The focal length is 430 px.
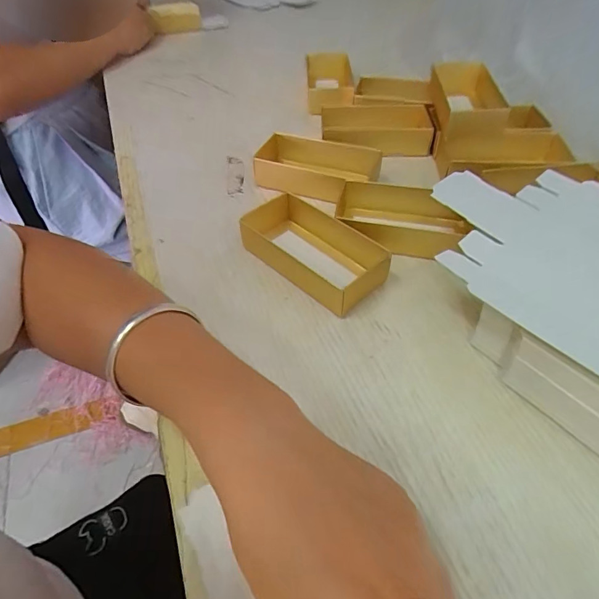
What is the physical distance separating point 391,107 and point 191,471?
430mm

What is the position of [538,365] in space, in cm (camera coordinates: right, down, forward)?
(13.9, 3.8, 25.0)

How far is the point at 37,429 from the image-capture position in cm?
103.2

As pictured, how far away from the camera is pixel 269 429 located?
17.8 centimetres

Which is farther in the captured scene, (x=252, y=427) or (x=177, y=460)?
(x=177, y=460)

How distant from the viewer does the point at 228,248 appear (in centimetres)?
36.8

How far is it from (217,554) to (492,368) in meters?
0.202

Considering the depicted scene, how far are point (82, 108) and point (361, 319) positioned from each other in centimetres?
68.7

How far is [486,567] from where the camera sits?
0.698 feet

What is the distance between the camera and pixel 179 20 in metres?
0.732

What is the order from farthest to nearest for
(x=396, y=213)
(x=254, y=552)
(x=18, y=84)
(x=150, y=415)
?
(x=150, y=415) > (x=18, y=84) > (x=396, y=213) > (x=254, y=552)

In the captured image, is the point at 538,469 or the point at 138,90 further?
the point at 138,90

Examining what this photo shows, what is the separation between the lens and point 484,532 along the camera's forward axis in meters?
0.222

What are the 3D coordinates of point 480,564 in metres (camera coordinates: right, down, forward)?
(0.090, 0.131, 0.214)

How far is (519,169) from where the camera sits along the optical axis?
39.1cm

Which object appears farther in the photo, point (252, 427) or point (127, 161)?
point (127, 161)

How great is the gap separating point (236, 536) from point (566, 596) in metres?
0.164

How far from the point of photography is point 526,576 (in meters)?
0.210

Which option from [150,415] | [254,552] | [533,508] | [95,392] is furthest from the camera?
[95,392]

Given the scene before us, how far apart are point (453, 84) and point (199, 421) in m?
0.465

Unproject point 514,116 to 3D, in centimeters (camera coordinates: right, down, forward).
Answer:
(23.5, -20.0, 47.1)

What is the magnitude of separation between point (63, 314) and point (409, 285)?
0.241m

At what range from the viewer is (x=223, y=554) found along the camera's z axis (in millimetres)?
212
